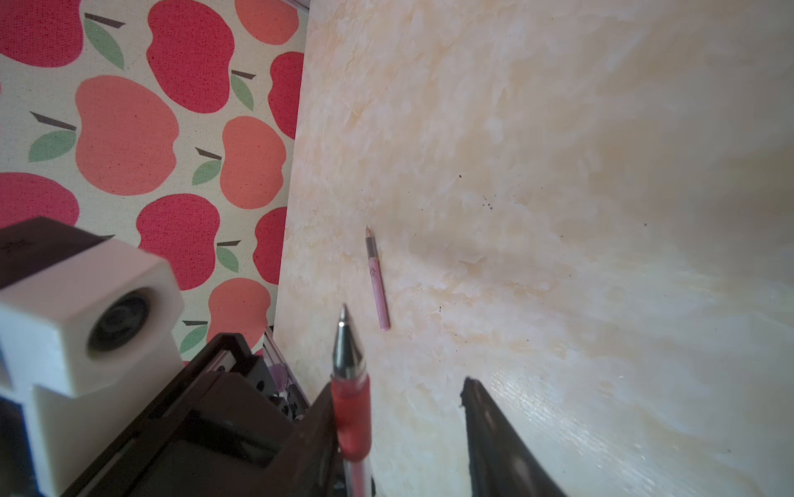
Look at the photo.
Is it a move to the right to line the TCP up with the pink pen?
[a] No
[b] Yes
Answer:
[a] No
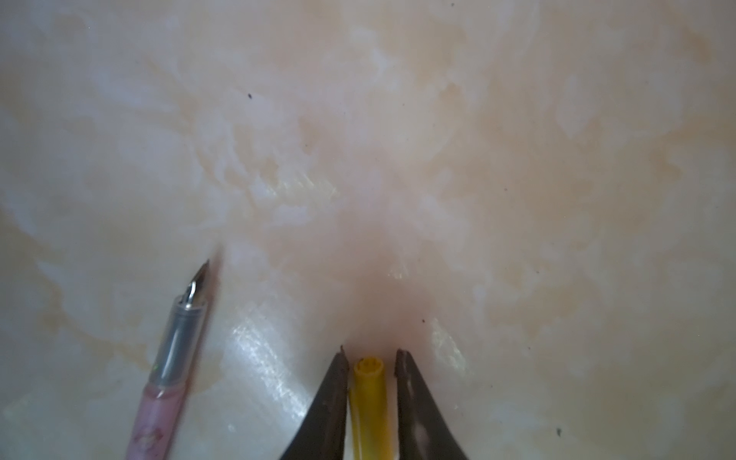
Is it a move to the right to line the TCP up with the lilac-pink pen at 167,378?
[a] No
[b] Yes
Answer:
[a] No
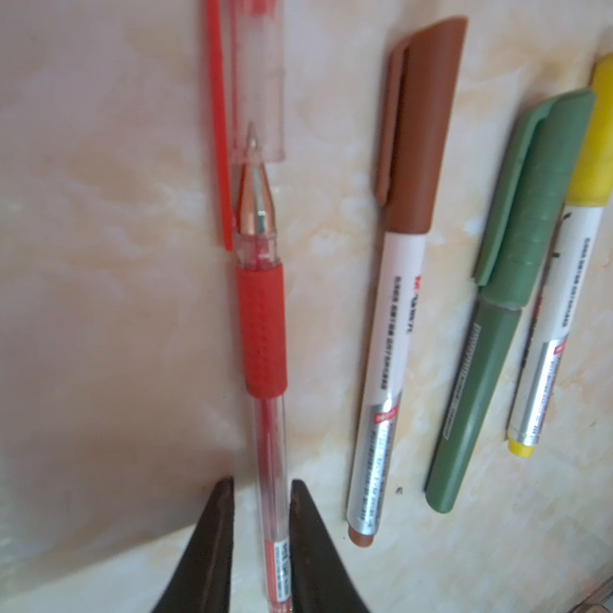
Is it a move to the right to line the TCP up with the yellow-capped pen at 546,328?
[a] No
[b] Yes
Answer:
[b] Yes
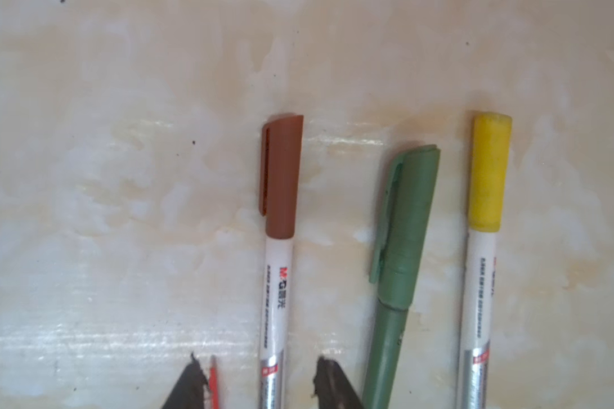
Is it a move to the right to line the TCP up with the yellow cap at 490,173?
[a] No
[b] Yes
Answer:
[b] Yes
